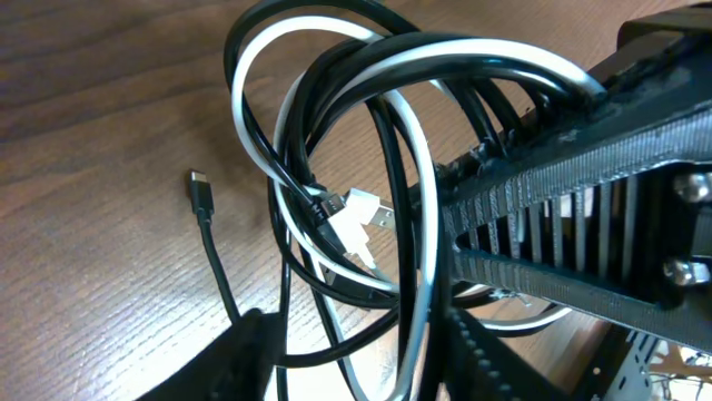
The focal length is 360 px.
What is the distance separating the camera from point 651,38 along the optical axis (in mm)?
88

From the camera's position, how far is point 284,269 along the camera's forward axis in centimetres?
20.4

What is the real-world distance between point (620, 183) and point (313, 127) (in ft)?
0.272

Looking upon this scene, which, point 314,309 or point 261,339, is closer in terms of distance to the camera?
point 261,339

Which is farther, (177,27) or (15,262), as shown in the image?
(177,27)

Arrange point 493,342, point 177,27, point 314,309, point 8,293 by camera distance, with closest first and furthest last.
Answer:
1. point 493,342
2. point 8,293
3. point 177,27
4. point 314,309

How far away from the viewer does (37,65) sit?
16.1 cm

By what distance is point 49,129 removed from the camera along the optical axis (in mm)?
162

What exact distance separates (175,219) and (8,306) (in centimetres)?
7.4

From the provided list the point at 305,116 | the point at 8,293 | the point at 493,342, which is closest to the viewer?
the point at 493,342

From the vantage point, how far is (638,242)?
80 mm

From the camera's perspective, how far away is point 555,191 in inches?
3.02

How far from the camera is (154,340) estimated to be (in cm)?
18.1

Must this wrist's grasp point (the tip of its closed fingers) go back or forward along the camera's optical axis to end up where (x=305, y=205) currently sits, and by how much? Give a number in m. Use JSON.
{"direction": "forward", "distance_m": 0.043}

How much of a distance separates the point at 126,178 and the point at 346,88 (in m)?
0.135

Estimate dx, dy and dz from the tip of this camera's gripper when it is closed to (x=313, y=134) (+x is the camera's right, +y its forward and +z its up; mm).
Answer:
(-14, 22, 55)

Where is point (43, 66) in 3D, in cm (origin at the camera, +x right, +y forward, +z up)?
(-14.2, 16.2, 6.1)

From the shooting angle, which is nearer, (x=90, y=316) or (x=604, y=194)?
(x=604, y=194)

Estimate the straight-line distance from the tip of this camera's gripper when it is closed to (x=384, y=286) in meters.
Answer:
0.046

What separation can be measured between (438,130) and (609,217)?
20.9cm

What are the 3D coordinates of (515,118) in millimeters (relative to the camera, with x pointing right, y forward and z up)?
(40, 93, 21)

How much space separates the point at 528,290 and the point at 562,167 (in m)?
0.033

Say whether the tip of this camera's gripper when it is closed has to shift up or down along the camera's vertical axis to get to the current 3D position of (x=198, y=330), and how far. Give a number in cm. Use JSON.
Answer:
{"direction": "down", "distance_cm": 3.5}

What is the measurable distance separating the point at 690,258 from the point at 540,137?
3.8cm

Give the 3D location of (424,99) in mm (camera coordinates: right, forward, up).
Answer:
(50, 274, 77)

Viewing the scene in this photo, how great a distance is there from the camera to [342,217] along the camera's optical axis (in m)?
0.139

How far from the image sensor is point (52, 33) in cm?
16.4
